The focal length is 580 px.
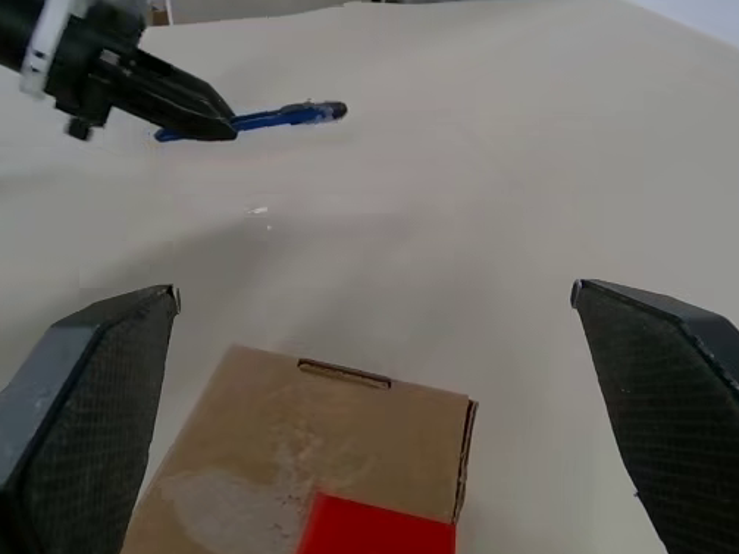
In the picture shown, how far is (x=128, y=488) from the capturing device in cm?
7.9

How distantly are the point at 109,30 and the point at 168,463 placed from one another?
0.224 meters

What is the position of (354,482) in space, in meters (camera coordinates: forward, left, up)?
(0.167, 0.004, -0.059)

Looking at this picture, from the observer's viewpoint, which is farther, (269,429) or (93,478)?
(269,429)

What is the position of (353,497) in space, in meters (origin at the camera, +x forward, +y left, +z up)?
(0.162, 0.005, -0.061)

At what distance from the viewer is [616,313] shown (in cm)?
9.2

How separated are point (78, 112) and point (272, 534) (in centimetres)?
24.3

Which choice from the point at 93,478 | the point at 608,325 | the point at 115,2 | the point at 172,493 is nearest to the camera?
the point at 93,478

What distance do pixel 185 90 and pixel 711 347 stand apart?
0.298 meters

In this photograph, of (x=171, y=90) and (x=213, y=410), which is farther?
(x=171, y=90)

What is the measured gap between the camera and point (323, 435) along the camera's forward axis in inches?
7.09

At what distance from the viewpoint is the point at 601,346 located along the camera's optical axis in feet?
0.319

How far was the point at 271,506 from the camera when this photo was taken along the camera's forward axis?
0.159 m

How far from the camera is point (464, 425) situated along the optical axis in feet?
0.591

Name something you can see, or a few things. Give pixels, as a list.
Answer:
- cutter (276, 118)

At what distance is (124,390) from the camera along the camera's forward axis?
0.252ft

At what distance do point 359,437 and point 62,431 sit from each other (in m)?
0.127

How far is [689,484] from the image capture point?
0.072 m
